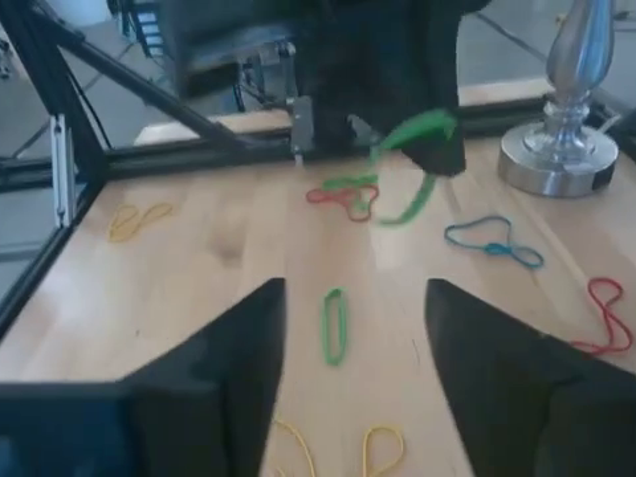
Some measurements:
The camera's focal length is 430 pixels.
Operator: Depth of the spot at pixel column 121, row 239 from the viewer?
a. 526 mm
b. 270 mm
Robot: a.
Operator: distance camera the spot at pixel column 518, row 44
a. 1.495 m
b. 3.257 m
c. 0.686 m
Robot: b.
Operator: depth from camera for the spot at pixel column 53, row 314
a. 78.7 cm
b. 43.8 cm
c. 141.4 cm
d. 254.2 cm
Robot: b.
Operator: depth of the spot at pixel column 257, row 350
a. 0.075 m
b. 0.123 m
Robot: a.
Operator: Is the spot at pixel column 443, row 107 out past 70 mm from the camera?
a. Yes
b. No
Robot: a.
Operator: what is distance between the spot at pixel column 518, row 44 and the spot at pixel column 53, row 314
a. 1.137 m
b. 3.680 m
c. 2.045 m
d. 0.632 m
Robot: b.
